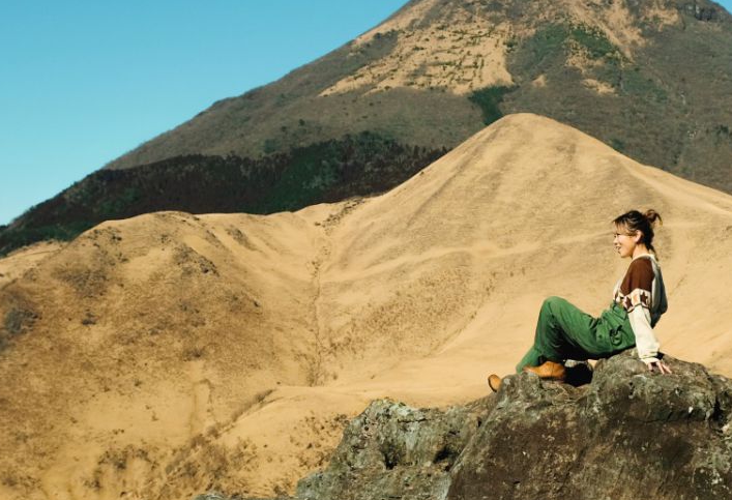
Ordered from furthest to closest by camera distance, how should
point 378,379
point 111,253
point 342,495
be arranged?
point 111,253 > point 378,379 > point 342,495

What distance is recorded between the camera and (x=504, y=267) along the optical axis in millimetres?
53193

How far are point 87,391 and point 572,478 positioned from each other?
42674 mm

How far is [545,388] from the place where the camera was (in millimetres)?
6601

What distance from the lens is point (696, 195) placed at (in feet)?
193

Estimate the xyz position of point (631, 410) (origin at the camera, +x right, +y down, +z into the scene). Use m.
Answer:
(1.65, 1.01, 6.08)

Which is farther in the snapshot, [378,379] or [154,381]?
[154,381]

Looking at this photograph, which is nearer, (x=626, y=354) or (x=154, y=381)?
(x=626, y=354)

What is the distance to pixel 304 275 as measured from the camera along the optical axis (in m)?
62.4

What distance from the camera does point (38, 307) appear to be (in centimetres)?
5098

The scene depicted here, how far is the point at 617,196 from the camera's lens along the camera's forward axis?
56104mm

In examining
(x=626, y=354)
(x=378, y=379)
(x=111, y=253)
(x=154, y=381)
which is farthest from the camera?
(x=111, y=253)

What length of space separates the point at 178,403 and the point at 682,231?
26.4 m

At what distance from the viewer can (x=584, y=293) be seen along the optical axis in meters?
46.9

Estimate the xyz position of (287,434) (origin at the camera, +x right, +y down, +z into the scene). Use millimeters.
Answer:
(-2508, 5873, 29974)

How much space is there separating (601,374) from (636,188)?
51480 millimetres

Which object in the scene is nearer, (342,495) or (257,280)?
(342,495)

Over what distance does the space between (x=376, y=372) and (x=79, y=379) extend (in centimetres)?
1484

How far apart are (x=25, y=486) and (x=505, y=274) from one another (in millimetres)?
27105

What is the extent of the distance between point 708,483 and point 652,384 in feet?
2.18

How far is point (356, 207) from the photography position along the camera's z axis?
75.8 meters

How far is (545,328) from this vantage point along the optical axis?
7.16 meters

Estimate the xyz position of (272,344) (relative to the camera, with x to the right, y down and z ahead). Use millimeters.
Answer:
(-4990, 5042, 50440)
